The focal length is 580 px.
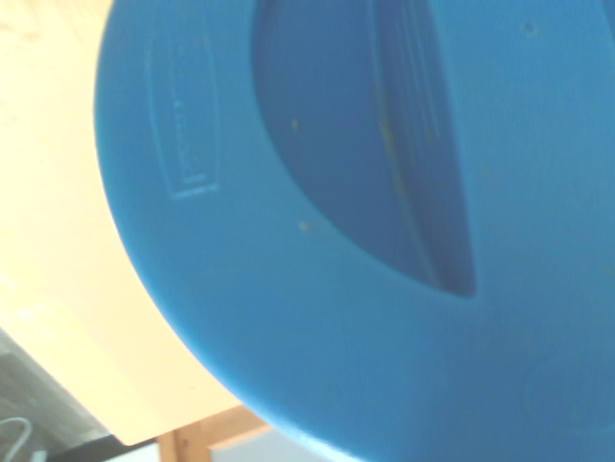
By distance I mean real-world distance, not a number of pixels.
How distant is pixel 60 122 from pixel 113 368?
0.217m

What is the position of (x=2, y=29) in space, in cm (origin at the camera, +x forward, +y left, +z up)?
(24.7, 12.9, 8.6)

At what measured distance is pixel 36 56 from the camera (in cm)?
25.9

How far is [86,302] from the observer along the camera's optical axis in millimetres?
385

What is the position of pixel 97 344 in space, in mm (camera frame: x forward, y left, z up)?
(413, 147, -79)

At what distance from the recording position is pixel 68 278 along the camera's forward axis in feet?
1.198

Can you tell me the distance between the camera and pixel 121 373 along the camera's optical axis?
0.447 m

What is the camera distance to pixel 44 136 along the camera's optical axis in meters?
0.291

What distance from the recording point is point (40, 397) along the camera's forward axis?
1656mm

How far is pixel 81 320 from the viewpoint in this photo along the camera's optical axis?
0.392 m

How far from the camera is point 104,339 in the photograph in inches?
16.19

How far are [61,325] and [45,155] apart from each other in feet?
0.459

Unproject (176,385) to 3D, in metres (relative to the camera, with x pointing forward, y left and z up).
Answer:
(0.480, 0.107, -0.125)

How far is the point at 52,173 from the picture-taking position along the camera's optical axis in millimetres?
306
